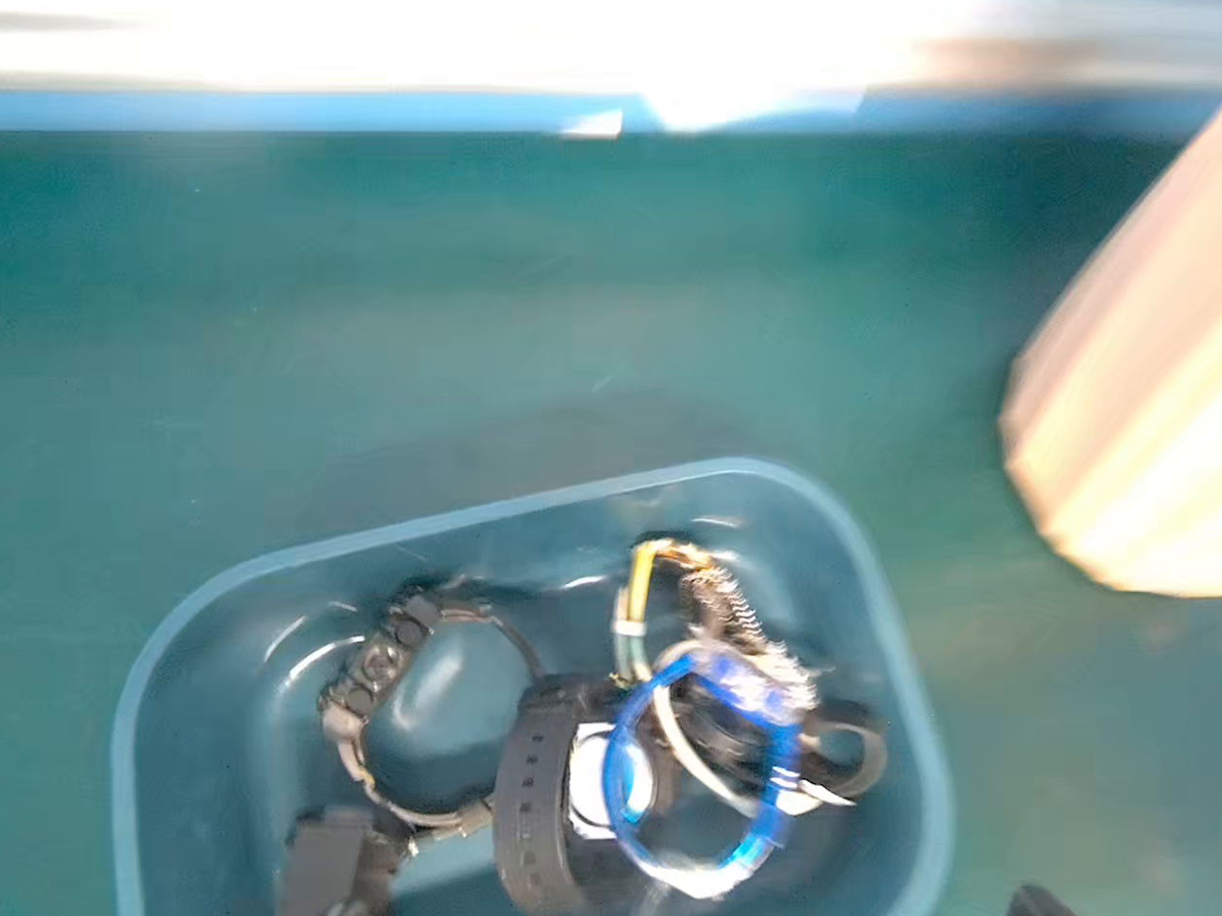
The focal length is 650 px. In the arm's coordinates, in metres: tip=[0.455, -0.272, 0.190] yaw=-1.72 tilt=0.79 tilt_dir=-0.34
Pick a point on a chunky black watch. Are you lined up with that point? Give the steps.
Chunky black watch: at (543, 808)
Going straight down, the gripper lands at: (615, 800)
Error right in the image ~ -0.024 m
Error up in the image ~ -0.002 m
Image right, in the arm's axes = (cos(yaw), sin(yaw)) = (cos(-1.72), sin(-1.72)) = (-0.149, -0.989)
Image up, in the arm's axes = (-sin(yaw), cos(yaw)) = (0.989, -0.149)
Move = error right * image right + error up * image up = -0.024 * (-0.149, -0.989) + (-0.002) * (0.989, -0.149) = (0.002, 0.024) m
Target = tip + move = (0.455, -0.272) + (0.002, 0.024) = (0.457, -0.248) m
Distance to move = sqrt(0.002**2 + 0.024**2) = 0.024 m
Lined up (within 0.02 m)? 0.024 >= 0.02, so no
